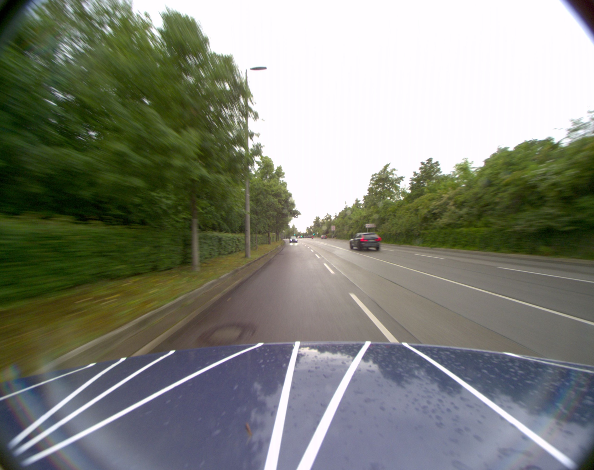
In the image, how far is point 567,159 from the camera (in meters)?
10.7

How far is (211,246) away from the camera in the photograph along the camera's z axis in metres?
9.25

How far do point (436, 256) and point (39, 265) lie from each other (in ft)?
53.9

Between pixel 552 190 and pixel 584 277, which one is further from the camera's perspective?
pixel 552 190

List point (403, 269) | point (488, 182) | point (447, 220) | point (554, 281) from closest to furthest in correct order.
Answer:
point (554, 281), point (403, 269), point (488, 182), point (447, 220)

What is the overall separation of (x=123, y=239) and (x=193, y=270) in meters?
3.01

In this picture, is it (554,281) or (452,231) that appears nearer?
(554,281)

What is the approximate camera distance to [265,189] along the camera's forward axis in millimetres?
17233

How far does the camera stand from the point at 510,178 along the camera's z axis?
11700 millimetres

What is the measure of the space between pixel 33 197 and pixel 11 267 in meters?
3.95

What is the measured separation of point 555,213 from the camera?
951 centimetres

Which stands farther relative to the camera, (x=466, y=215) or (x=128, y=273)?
(x=466, y=215)

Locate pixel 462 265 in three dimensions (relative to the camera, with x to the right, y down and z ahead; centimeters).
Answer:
(777, 130, 984)

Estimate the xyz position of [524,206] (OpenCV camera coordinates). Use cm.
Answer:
(1320, -177, 1218)

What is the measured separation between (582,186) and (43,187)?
1928cm

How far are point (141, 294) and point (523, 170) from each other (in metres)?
20.1

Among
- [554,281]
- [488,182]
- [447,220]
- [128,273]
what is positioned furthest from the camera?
[447,220]

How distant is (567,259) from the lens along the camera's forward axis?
8.98 metres

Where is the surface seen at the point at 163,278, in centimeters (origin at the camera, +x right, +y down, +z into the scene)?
(-394, 119, 610)

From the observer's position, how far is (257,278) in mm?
8583

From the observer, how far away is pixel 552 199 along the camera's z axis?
9.51 m

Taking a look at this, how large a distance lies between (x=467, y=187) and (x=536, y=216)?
7903 mm

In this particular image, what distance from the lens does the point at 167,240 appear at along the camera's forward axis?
6457 millimetres
